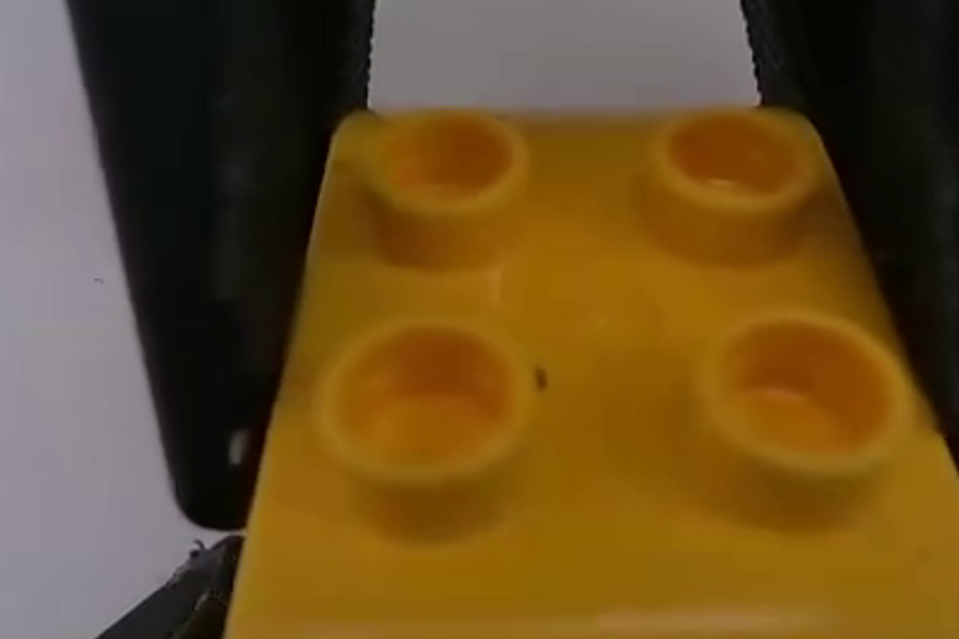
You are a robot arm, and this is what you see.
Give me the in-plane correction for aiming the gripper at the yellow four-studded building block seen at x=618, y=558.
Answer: Right by 0.3 cm, up by 4.0 cm
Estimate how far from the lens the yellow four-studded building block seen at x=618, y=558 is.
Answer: 4.4 cm
